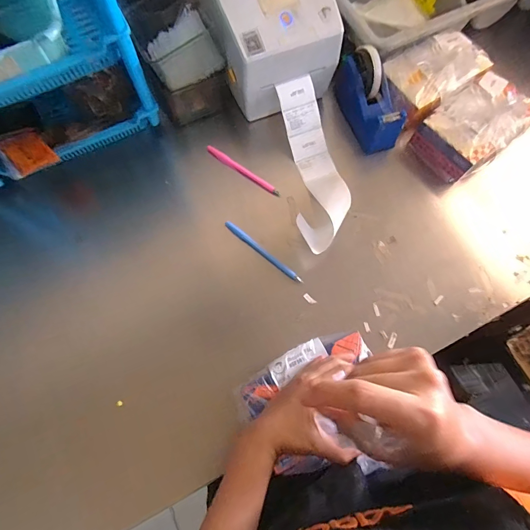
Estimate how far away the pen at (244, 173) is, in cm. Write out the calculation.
Edges: (206, 147), (280, 196)
Real span across the line of sight: about 15.5 cm
Apparent span = sqrt((280 - 206)^2 + (196 - 147)^2) = 89 px
Focal length: about 360 px
Depth = focal length * real span / apparent span = 360 * 15.5 / 89 = 62.7 cm
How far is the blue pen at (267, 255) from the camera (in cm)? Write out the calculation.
Edges: (225, 222), (301, 282)
Real span across the line of sight: about 15.5 cm
Apparent span = sqrt((301 - 225)^2 + (282 - 222)^2) = 97 px
Depth = focal length * real span / apparent span = 360 * 15.5 / 97 = 57.5 cm
